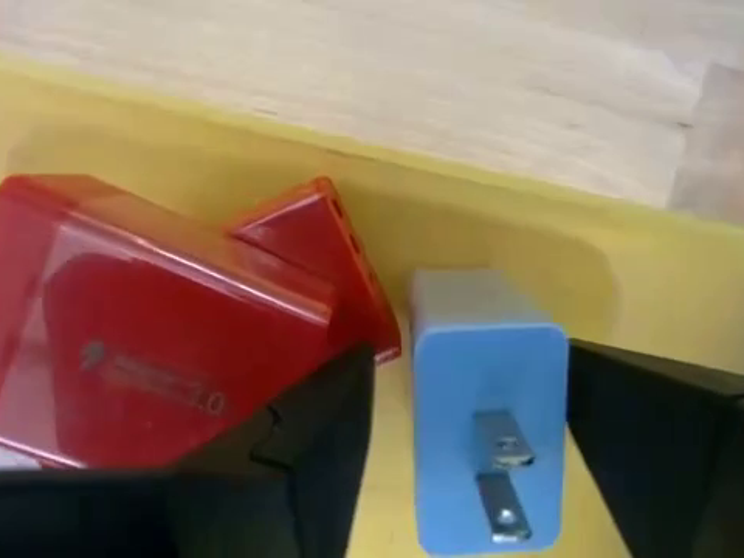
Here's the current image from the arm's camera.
<question>What side-to-side motion aligns the claw with the red block @ x=134, y=341?
(a) right by 6 cm (b) left by 6 cm</question>
<answer>(b) left by 6 cm</answer>
<question>Distance of the lavender plug block @ x=490, y=386 from the gripper fingertips?
(a) 1 cm (b) 2 cm</question>
<answer>(b) 2 cm</answer>
<question>Going by the picture from the wrist, should the gripper shift up or shift down to point at the red block @ x=134, y=341?
(a) up (b) down</question>
<answer>(a) up</answer>
<question>What distance is the red block @ x=134, y=341 from the camera at?
(a) 9 cm (b) 6 cm</question>
<answer>(a) 9 cm</answer>
